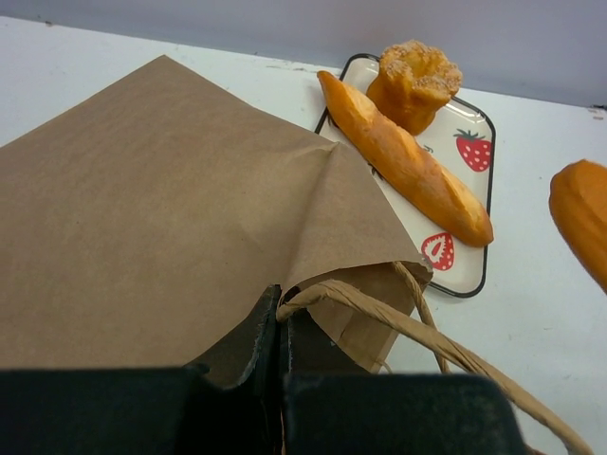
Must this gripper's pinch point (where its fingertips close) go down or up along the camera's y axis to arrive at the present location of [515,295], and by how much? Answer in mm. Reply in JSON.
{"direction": "down", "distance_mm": 60}

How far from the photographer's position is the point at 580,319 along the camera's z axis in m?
0.487

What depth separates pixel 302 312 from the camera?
0.365 ft

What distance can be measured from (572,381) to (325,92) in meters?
0.478

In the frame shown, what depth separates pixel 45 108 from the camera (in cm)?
40.8

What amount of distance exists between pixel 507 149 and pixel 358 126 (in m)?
0.298

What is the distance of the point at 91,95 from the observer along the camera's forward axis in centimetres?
43.2

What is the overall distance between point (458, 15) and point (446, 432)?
0.662 metres

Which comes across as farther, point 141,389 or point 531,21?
point 531,21

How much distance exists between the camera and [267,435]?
0.200ft

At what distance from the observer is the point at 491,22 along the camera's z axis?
572 millimetres

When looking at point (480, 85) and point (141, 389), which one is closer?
point (141, 389)

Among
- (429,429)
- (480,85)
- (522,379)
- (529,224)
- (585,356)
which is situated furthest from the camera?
(480,85)

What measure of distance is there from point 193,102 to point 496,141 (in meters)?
0.483

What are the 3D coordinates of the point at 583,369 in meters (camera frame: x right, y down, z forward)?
(0.340, 0.172, 0.453)

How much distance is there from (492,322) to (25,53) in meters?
0.645

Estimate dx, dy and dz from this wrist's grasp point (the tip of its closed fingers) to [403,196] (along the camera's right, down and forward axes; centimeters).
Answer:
(13.2, -6.9, 34.0)

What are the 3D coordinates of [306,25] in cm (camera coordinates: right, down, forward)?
(-0.4, -30.1, 53.7)

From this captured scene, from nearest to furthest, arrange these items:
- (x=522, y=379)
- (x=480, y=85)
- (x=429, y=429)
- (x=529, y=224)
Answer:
(x=429, y=429) < (x=522, y=379) < (x=529, y=224) < (x=480, y=85)

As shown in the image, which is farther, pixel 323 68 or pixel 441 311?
pixel 323 68

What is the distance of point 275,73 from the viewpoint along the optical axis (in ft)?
1.759

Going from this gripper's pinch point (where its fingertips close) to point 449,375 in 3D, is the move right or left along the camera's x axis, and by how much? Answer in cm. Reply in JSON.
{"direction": "right", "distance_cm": 2.1}

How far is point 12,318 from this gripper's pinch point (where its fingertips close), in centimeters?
23.9

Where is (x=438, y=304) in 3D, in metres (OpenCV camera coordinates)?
(0.153, 0.088, 0.436)

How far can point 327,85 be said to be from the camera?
50.1cm

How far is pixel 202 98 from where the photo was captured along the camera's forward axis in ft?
1.433

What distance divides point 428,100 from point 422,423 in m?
0.518
